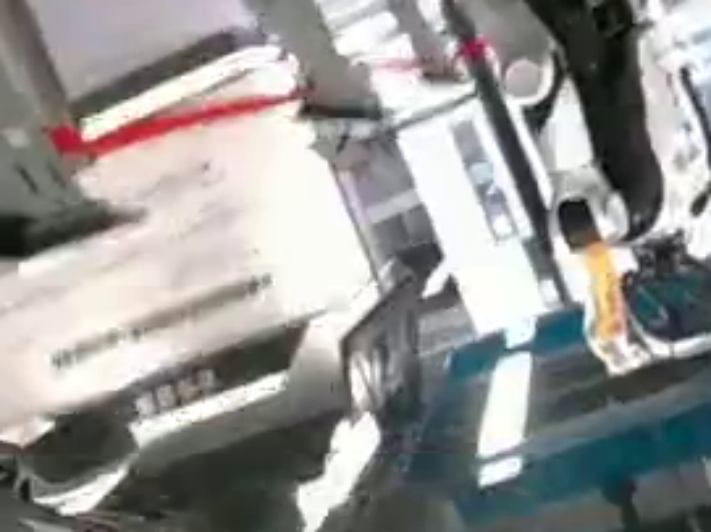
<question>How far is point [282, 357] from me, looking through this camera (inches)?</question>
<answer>I'd estimate 322.8in.</answer>
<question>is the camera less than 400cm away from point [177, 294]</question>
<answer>No.</answer>
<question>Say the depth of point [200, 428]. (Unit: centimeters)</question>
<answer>Approximately 829.8cm.</answer>
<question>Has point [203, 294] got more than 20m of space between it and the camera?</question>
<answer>No.</answer>
